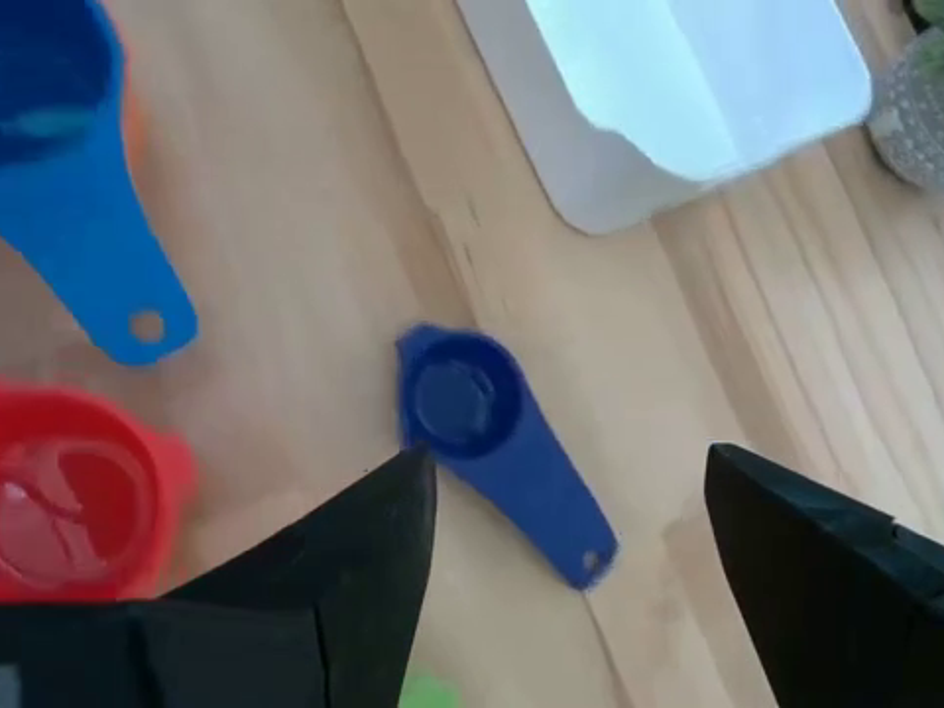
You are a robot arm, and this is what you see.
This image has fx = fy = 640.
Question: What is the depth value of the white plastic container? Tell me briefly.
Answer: The camera is 0.347 m from the white plastic container.

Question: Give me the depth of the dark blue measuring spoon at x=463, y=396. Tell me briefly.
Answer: It's roughly 0.273 m from the lens.

